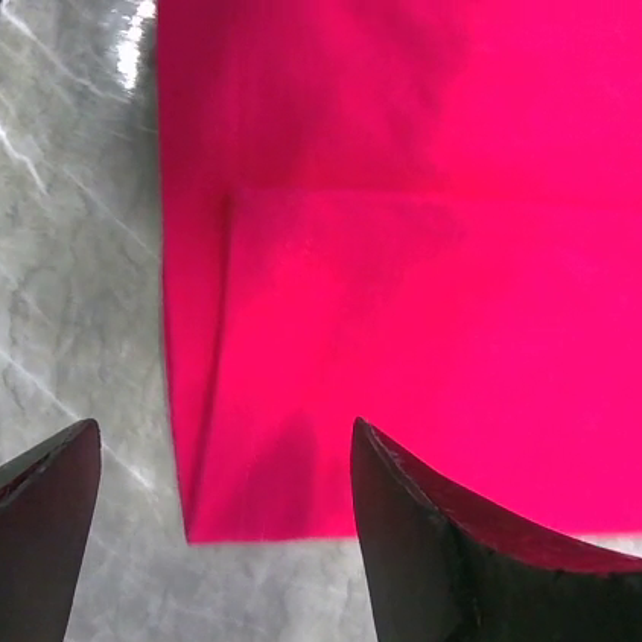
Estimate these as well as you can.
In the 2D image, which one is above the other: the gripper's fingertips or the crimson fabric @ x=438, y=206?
the crimson fabric @ x=438, y=206

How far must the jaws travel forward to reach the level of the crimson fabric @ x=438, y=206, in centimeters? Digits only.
6.1

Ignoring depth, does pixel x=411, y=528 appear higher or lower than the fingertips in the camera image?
lower

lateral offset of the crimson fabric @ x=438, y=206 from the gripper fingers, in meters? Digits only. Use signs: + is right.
0.060

